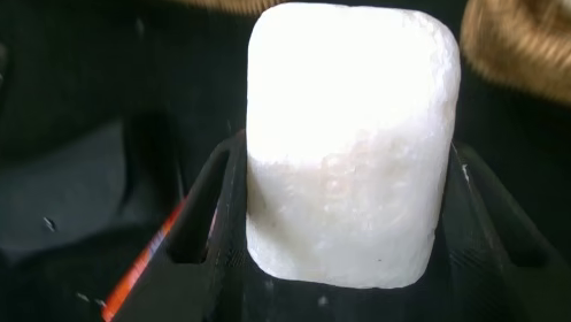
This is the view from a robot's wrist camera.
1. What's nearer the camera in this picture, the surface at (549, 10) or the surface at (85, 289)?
the surface at (549, 10)
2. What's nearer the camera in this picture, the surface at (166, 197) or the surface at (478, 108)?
the surface at (478, 108)
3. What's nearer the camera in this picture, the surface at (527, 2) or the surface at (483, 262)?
the surface at (483, 262)
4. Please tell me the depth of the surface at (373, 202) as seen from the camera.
0.115m
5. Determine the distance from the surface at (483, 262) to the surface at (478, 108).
0.122m
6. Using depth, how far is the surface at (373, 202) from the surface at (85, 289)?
0.259m
